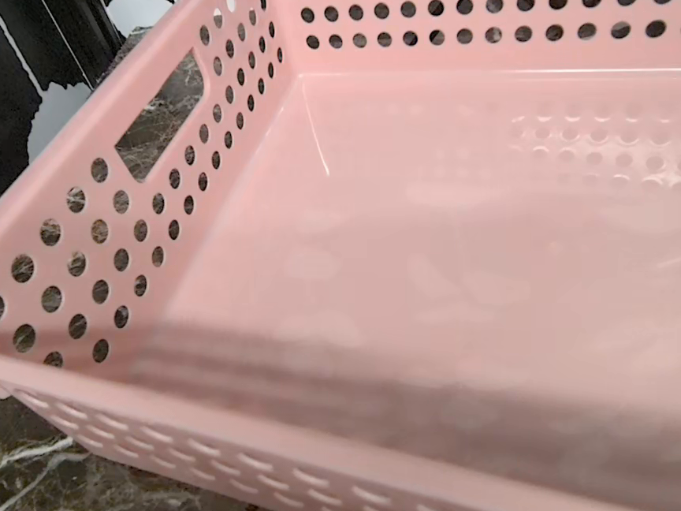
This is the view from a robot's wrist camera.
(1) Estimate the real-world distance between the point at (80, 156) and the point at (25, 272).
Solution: 1.5 inches
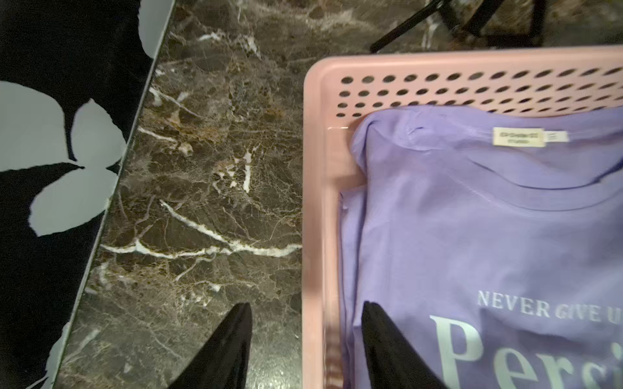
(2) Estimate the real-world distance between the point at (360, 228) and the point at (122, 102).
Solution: 12.4 inches
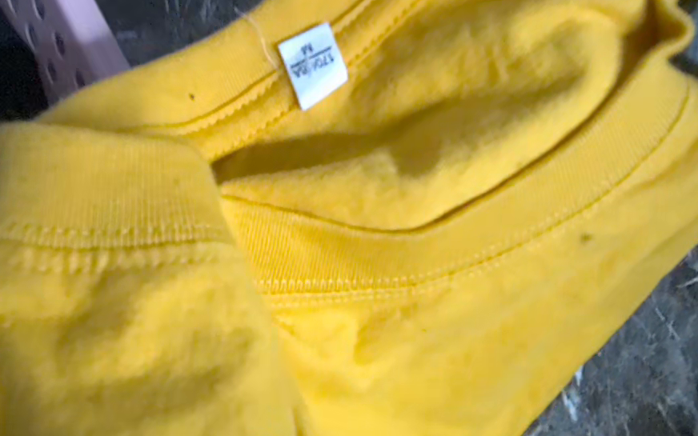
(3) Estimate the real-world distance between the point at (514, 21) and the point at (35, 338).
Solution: 4.8 inches
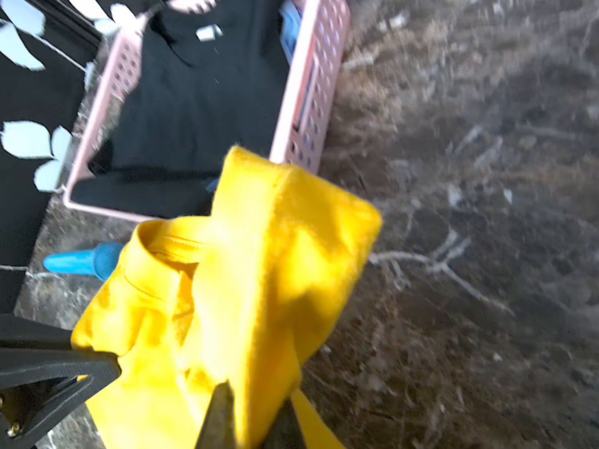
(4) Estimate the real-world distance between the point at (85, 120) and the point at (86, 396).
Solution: 23.6 inches
